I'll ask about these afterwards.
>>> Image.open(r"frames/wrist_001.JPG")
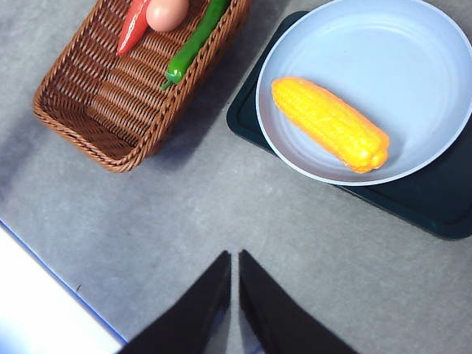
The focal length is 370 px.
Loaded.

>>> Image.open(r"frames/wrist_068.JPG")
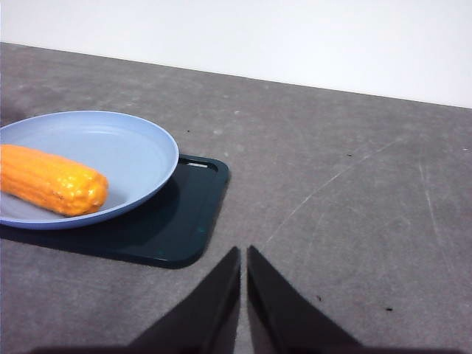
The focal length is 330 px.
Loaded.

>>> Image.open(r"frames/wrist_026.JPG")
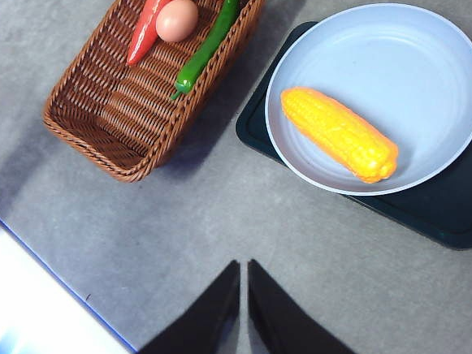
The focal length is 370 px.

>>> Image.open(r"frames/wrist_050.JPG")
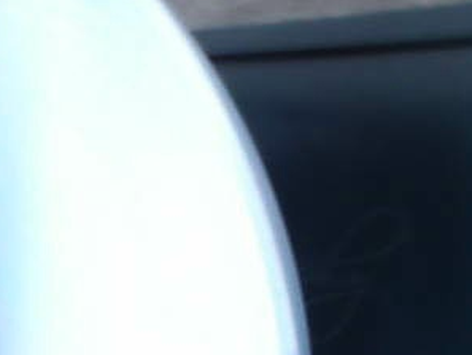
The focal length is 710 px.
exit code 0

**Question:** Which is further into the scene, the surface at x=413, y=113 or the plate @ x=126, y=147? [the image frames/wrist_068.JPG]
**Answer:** the surface at x=413, y=113

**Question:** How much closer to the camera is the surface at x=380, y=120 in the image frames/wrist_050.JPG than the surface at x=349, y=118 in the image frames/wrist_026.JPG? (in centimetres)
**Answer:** 12.6 centimetres

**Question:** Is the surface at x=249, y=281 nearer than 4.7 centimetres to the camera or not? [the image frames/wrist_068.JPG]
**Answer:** nope

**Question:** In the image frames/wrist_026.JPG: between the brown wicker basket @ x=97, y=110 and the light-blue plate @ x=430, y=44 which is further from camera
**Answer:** the brown wicker basket

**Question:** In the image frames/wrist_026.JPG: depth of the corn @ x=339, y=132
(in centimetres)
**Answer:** roughly 33.0 centimetres

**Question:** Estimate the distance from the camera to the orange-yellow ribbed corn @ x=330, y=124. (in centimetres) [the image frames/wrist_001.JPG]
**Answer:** roughly 33.0 centimetres

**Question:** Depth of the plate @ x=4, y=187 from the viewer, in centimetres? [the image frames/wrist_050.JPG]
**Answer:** roughly 18.7 centimetres

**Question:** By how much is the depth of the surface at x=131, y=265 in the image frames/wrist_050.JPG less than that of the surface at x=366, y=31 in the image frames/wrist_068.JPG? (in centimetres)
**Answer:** 45.6 centimetres

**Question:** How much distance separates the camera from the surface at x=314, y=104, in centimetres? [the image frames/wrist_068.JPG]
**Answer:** roughly 60.0 centimetres

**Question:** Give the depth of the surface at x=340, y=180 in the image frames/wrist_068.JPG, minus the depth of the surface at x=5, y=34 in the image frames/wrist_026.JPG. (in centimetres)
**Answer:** -26.2 centimetres

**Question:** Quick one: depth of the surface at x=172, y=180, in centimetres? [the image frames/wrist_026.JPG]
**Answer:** roughly 43.5 centimetres

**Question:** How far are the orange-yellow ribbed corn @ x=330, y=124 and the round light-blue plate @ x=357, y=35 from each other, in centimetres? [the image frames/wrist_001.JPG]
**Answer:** roughly 12.3 centimetres

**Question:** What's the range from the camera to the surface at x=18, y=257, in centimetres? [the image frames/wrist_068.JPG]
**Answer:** roughly 25.6 centimetres

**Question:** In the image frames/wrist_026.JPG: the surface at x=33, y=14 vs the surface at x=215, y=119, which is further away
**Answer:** the surface at x=33, y=14

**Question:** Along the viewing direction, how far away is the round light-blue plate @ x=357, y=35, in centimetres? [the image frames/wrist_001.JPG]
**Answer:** roughly 38.6 centimetres

